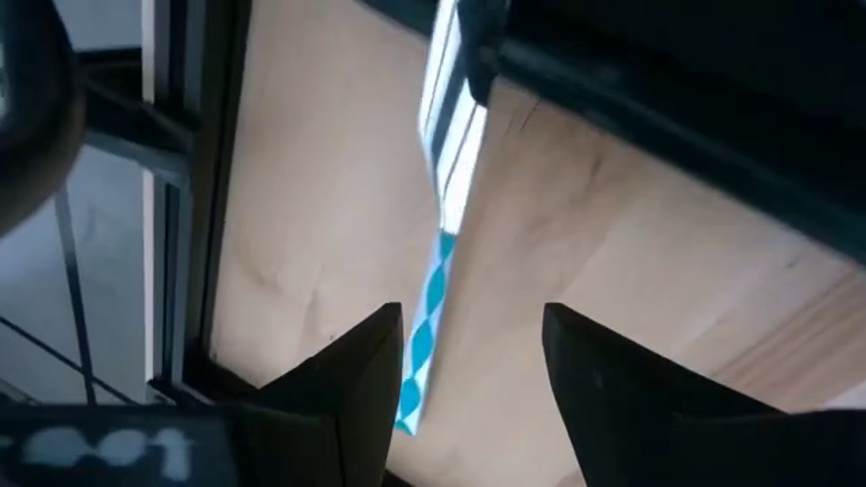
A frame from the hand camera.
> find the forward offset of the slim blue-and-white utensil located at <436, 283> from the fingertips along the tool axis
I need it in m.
0.057
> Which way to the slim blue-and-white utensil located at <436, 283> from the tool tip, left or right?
left
